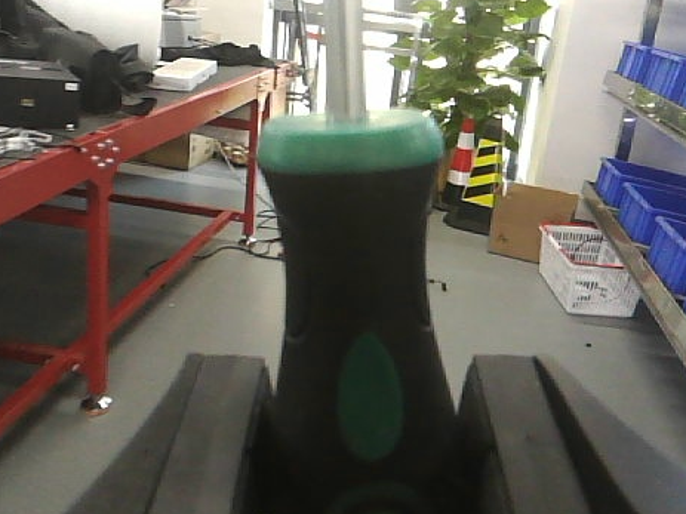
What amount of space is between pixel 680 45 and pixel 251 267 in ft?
6.98

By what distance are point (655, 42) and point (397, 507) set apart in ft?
11.66

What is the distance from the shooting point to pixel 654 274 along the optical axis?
7.844ft

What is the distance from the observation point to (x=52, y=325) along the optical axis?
2.46 m

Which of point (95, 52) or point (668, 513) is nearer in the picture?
point (668, 513)

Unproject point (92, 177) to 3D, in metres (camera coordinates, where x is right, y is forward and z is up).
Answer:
(-0.588, 1.748, 0.189)

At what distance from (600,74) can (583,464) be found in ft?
11.68

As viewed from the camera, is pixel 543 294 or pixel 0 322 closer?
pixel 0 322

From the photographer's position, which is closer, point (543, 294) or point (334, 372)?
point (334, 372)

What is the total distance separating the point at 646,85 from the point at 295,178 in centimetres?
292.7

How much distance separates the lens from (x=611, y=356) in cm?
260.8

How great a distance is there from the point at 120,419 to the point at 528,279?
1.84 metres

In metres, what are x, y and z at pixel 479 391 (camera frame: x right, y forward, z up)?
(0.018, 0.099, -0.018)

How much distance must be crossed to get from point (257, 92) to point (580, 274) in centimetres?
147.6

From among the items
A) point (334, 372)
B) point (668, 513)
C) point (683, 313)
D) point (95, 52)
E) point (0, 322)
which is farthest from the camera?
point (0, 322)

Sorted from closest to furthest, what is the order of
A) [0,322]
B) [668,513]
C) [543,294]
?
[668,513] → [0,322] → [543,294]

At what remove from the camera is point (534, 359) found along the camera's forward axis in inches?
4.25

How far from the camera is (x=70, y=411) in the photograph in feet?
6.72

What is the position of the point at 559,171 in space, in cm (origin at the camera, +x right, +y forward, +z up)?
(105.8, 354.3, 42.0)

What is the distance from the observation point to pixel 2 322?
2452mm

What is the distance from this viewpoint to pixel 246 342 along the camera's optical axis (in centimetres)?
244.9

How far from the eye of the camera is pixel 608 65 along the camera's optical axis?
3.31 m

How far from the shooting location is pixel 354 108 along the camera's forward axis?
0.312 ft
